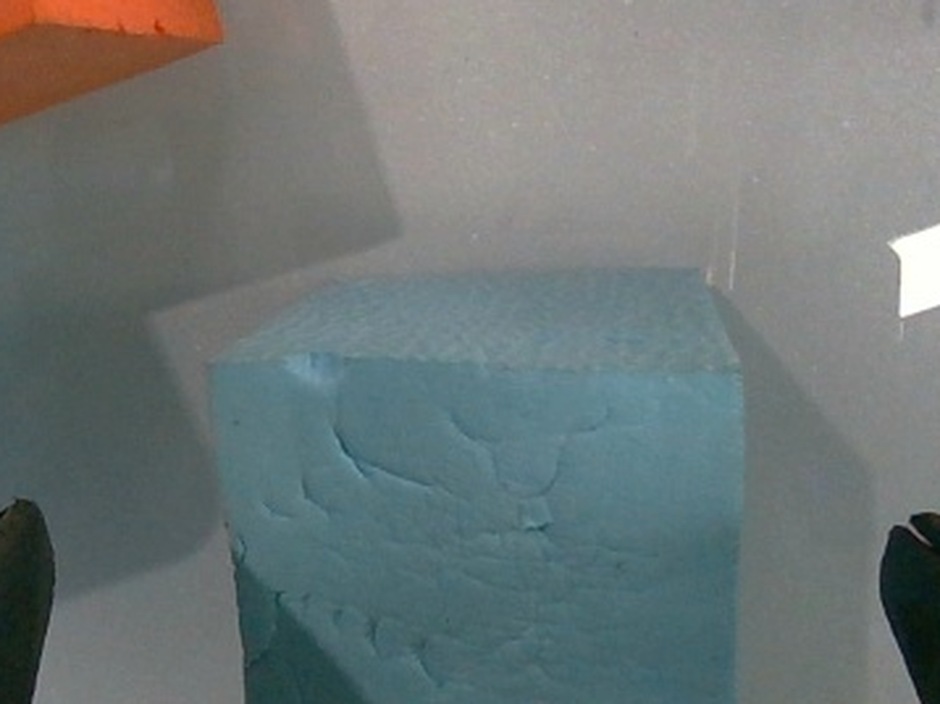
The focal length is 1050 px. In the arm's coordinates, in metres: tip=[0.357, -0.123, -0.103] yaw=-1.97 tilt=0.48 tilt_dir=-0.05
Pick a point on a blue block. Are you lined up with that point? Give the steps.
Blue block: pixel (484, 468)
Where the gripper would land: (461, 520)
Gap right in the picture ≈ 0.002 m
Gap up in the picture ≈ 0.006 m
Picture right, in the arm's axes = (cos(yaw), sin(yaw)) = (cos(-1.97), sin(-1.97)) = (-0.389, -0.921)
Picture up, in the arm's axes = (-sin(yaw), cos(yaw)) = (0.921, -0.389)
Move = gap right × picture right + gap up × picture up = 0.002 × (-0.389, -0.921) + 0.006 × (0.921, -0.389) = (0.005, -0.004) m
Target = tip + move = (0.357, -0.123) + (0.005, -0.004) = (0.362, -0.127) m
Length of the move = √(0.005² + (-0.004)²) = 0.006 m
Lined up (within 0.02 m)? 0.006 < 0.02, so yes
